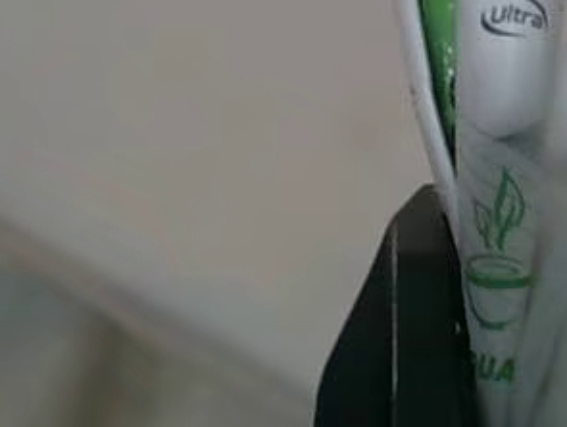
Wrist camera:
**Question:** Along the viewing direction, how far away is the point at 122,401?
**Answer:** About 36.5 in.

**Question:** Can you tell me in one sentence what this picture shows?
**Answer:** A close-up of white and green packaging with printed designs beside a dark gripper finger, against a blurry, pale greyish-beige background.

**Question:** So is the point at 72,200 further from the camera than 24 in, would you say?
**Answer:** No.

**Question:** Need depth of the point at 529,249 from the camera.
**Answer:** About 2.7 in.

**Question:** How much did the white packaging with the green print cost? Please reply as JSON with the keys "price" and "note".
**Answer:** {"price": null, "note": "The price can't be told from this photo."}

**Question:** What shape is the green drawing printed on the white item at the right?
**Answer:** A cup with leaves above it

**Question:** How far back from the lens is the point at 494,72?
**Answer:** About 2.7 in.

